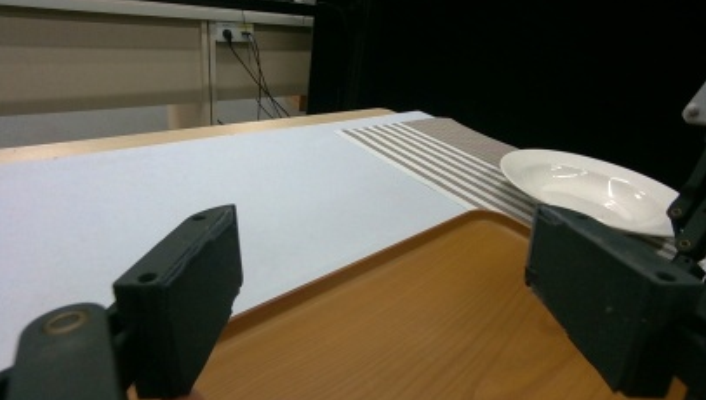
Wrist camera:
I'd like the distance from the camera to the white sheet at column 204, row 190. Roughly is fine. Write numbers in words. Answer: thirty-nine centimetres
I'd like the distance from the camera to the tray at column 402, row 329. Roughly is fine. Write numbers in words. Answer: twenty-six centimetres
I'd like the distance from the camera to the striped mat at column 437, row 150. Roughly is fine. Write numbers in words. Answer: fifty-eight centimetres
